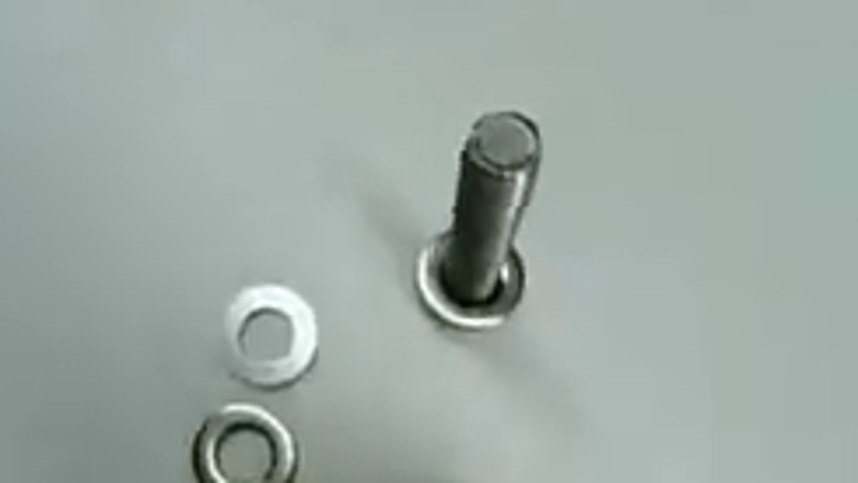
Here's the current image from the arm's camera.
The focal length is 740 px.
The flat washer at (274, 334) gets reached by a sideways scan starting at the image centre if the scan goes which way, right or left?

left

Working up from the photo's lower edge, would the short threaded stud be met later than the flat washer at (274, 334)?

yes

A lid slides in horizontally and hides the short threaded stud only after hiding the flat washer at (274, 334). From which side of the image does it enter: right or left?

left

